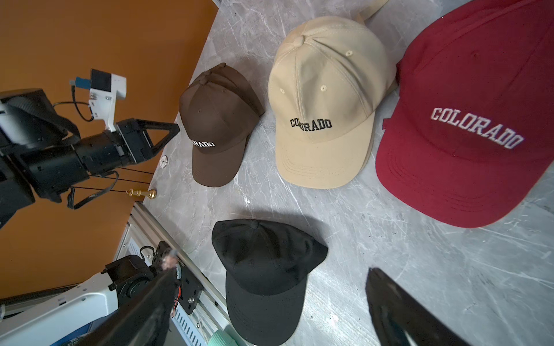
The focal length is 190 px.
A puck slides from the red cap at (466, 152) horizontally toward the left border of the image. Will it go over the image's central vertical line?
Options: no | yes
yes
Along the camera's left-right direction, which way would the beige cap at (333, 71) have to move to get farther from the red cap at (466, 152): right or left?
Options: left | right
left
To help someone find the beige cap at (333, 71), should I tell them to look right of the brown cap at (220, 105) in the image?
Options: no | yes
yes
